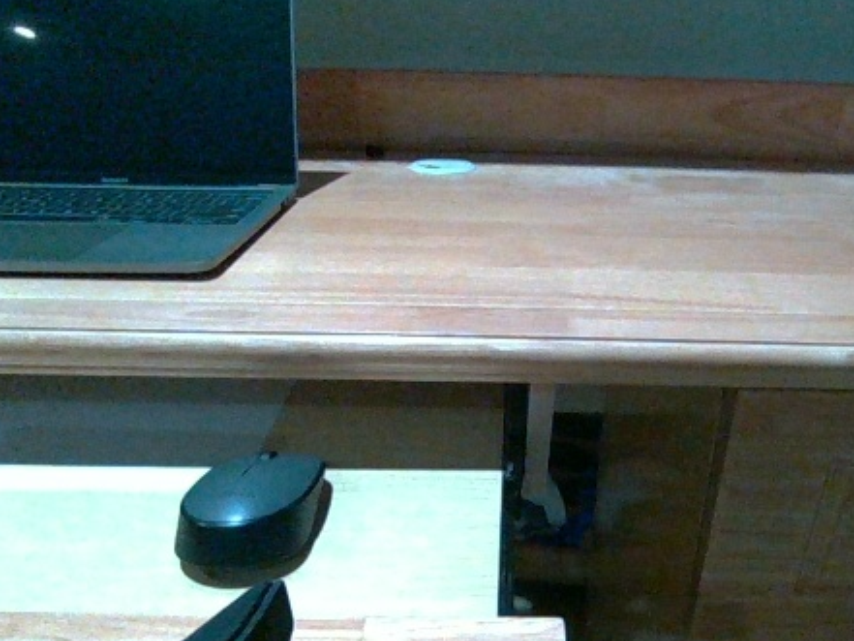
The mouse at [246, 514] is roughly 0.059 meters across.
